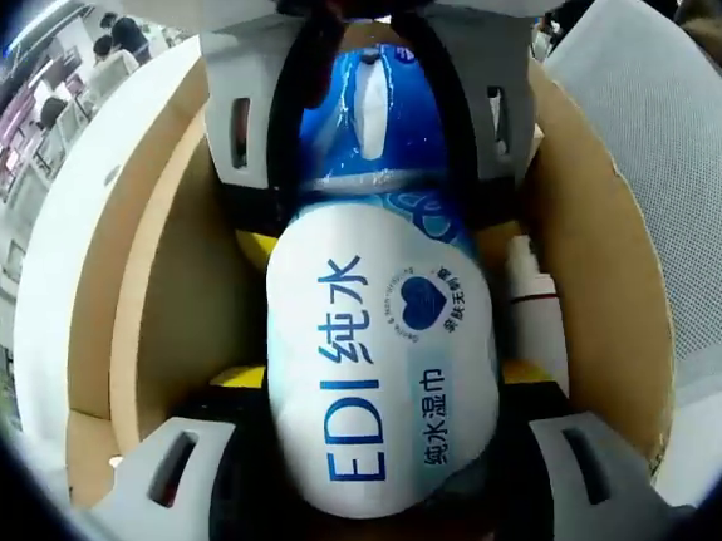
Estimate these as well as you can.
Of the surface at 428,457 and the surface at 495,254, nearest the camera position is the surface at 428,457.
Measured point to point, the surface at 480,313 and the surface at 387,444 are 5.4 cm apart.
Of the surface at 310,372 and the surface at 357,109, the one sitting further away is the surface at 357,109.
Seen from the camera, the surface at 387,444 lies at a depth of 6.7 cm.
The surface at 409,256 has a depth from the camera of 8.9 cm.
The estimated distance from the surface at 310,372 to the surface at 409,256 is 5.0 cm.
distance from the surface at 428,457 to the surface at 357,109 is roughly 15.2 cm
